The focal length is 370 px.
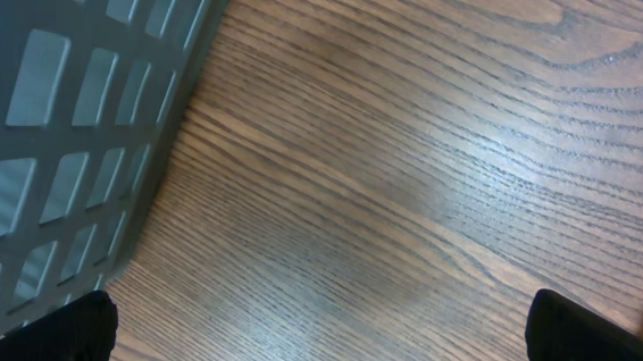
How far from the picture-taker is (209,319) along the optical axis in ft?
0.76

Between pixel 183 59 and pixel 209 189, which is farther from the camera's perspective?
pixel 209 189

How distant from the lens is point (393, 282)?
0.697ft

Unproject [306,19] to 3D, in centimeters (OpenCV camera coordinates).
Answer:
(-0.9, -9.0, 20.6)

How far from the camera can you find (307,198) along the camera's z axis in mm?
216

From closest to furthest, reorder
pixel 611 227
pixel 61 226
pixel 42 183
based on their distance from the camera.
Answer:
pixel 42 183 < pixel 61 226 < pixel 611 227

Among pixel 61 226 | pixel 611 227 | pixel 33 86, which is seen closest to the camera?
pixel 61 226

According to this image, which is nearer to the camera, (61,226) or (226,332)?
(61,226)

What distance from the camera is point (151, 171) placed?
21.6 centimetres

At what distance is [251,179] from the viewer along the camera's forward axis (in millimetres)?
220

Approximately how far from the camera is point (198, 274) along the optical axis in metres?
0.23

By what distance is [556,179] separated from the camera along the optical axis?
195mm

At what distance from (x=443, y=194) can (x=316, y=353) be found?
122 mm

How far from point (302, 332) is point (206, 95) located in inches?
6.08

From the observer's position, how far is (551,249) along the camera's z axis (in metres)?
0.20

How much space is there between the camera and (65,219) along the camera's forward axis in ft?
0.51

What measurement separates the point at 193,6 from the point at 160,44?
0.102 feet

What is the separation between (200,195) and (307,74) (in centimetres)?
9.8

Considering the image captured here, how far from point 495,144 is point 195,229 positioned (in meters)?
0.18

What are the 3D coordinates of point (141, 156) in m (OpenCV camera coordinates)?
(-0.099, -0.013, 0.200)

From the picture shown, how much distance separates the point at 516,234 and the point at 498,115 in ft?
0.21

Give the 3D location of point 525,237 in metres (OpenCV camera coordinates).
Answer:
(0.109, 0.031, 0.200)
